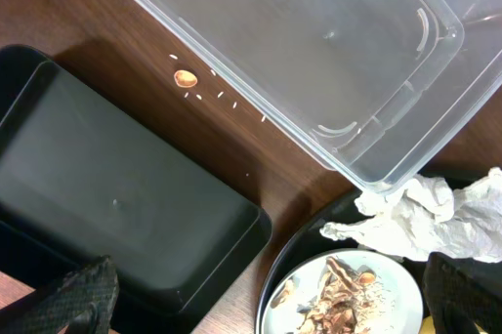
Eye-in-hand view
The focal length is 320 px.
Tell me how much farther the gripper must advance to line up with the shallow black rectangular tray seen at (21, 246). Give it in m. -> approximately 0.169 m
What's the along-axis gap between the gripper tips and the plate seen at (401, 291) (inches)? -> approximately 7.3 in
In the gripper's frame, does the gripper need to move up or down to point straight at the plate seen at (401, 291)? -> down
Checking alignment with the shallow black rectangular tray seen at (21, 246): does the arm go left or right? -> left
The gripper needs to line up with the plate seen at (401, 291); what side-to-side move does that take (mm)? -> right 147 mm
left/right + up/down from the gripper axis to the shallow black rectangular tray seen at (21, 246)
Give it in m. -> left 0.249 m; down 0.143 m
